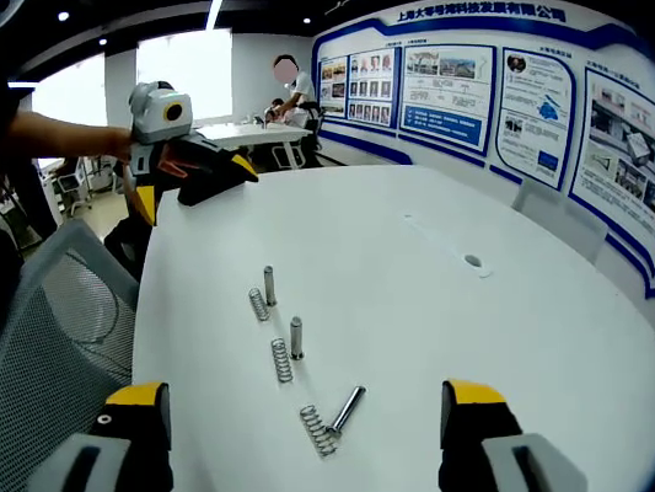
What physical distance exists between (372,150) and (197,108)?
9.740ft

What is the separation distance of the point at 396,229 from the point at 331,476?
0.49 metres

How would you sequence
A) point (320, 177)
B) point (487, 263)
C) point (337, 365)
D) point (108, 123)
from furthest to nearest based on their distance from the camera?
point (108, 123), point (320, 177), point (487, 263), point (337, 365)

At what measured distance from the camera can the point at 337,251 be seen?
1.520ft

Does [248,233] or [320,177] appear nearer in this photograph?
[248,233]

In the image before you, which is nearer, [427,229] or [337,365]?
[337,365]

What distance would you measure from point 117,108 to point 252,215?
4.52m

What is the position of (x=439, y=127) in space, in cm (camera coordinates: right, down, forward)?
(113.3, -119.7, 224.3)

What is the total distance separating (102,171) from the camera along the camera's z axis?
10.084 feet

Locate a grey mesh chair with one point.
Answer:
[46, 330]

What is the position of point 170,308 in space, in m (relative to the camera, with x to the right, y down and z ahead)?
(-0.220, 0.085, 0.309)

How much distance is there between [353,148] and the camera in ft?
12.08

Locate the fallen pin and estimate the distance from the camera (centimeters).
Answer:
(347, 407), 21.2 centimeters

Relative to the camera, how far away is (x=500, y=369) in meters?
0.25

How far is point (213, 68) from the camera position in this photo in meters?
3.31

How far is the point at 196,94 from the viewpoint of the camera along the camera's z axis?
11.163ft

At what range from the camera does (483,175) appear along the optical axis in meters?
1.97

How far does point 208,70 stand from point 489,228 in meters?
4.62

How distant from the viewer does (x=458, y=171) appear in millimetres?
2206
